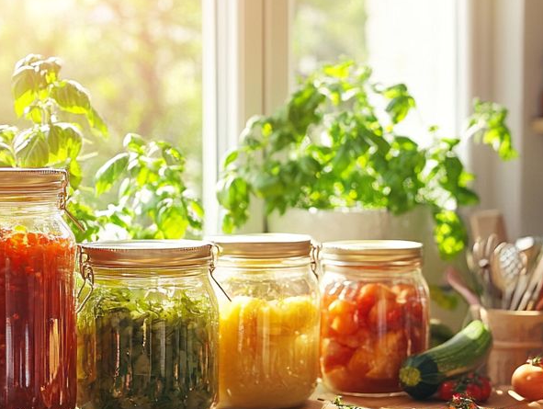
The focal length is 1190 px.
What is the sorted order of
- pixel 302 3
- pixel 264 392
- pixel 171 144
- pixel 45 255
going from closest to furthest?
pixel 45 255 → pixel 264 392 → pixel 171 144 → pixel 302 3

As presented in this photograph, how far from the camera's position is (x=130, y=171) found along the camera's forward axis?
5.34ft

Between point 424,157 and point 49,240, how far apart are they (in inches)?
31.8

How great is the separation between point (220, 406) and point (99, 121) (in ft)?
1.28

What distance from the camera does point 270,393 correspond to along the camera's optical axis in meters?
1.40

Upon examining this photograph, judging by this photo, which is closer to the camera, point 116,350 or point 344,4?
point 116,350

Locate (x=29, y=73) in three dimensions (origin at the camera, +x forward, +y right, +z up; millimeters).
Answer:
(1455, -296, 161)

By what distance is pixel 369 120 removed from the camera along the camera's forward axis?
6.03 ft

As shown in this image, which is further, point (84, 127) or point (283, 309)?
point (84, 127)

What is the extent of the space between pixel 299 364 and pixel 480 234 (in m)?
0.72

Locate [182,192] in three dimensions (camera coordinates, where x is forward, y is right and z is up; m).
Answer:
(1.64, -0.12, 0.02)

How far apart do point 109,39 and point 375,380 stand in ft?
2.77

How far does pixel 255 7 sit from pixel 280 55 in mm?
90

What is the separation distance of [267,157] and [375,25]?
527 millimetres

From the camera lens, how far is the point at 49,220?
1.22 m

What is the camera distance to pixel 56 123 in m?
1.45

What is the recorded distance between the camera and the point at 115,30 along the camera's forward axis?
2.04 meters

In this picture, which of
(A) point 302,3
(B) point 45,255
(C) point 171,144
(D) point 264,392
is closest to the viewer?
(B) point 45,255

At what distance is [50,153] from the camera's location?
4.68 ft

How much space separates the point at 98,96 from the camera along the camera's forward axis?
1818mm

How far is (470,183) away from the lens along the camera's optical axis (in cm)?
226

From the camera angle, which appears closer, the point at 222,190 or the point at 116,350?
the point at 116,350

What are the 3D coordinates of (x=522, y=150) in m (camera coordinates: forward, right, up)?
(2.26, 0.47, 0.10)
